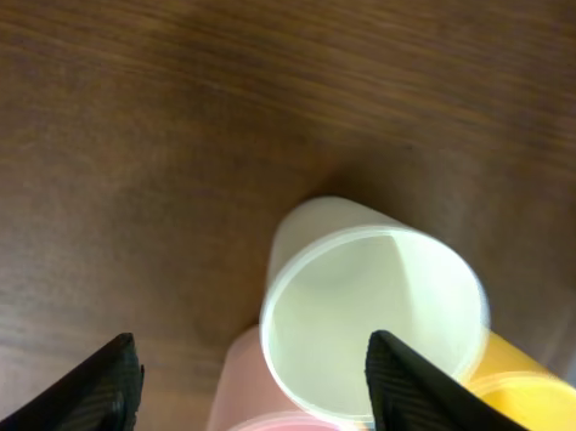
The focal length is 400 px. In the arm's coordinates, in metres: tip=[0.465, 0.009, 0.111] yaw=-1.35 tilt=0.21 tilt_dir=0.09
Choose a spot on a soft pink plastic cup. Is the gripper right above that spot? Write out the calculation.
Soft pink plastic cup: pixel (252, 406)
Spot straight below the gripper: (250, 222)
Offset right in the image ≈ 0.000 m
Offset up in the image ≈ -0.059 m
Image right, in the arm's axes = (cos(yaw), sin(yaw)) = (cos(-1.35), sin(-1.35)) = (0.219, -0.976)
Image up, in the arm's axes = (-sin(yaw), cos(yaw)) = (0.976, 0.219)
Move = offset right × image right + offset up × image up = 0.000 × (0.219, -0.976) + (-0.059) × (0.976, 0.219) = (-0.058, -0.013) m
Target = tip + move = (0.465, 0.009) + (-0.058, -0.013) = (0.407, -0.004) m
Distance to move = √((-0.058)² + (-0.013)²) = 0.059 m
Lined up (within 0.02 m)? 0.059 ≥ 0.02, so no
